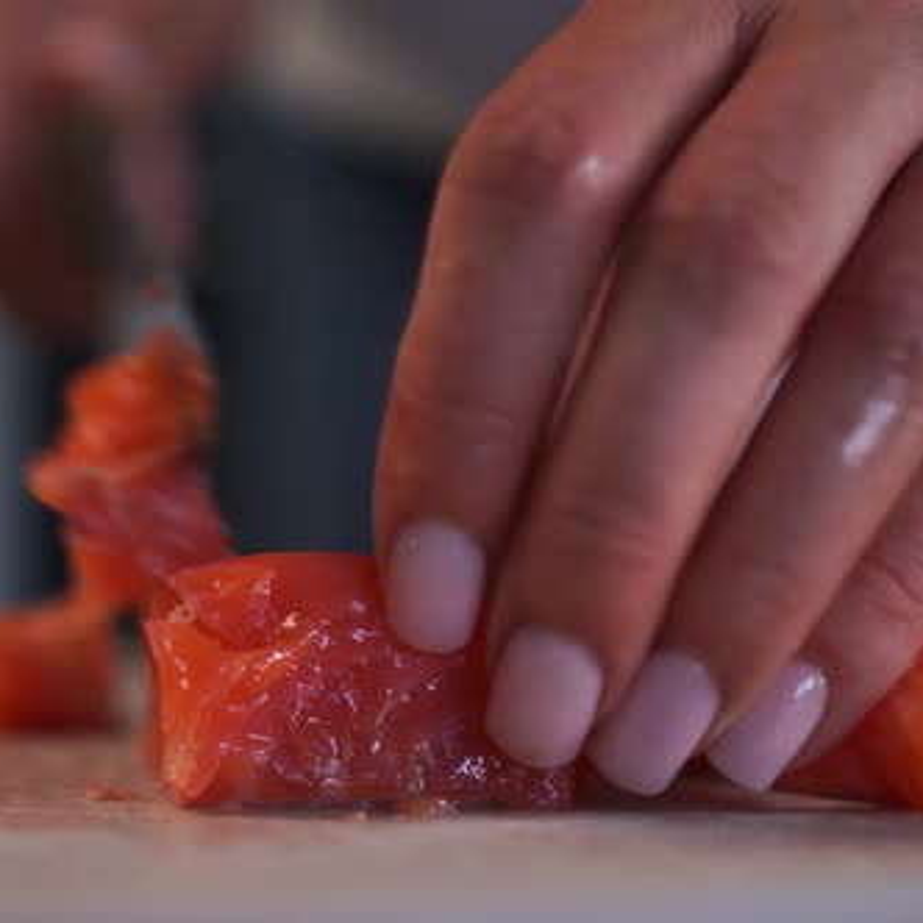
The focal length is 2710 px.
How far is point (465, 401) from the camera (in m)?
0.28
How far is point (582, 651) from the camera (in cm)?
27.9
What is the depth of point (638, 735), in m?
0.28
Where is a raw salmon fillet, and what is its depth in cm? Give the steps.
Pixel: (318, 693)
Edge pixels: (145, 632), (568, 788)
Span in the image = sqrt((568 - 145)^2 + (788 - 632)^2) = 451 px
True span: about 5.0 cm
Depth = focal length * true span / span in the image = 2710 * 5.0 / 451 = 30.0 cm
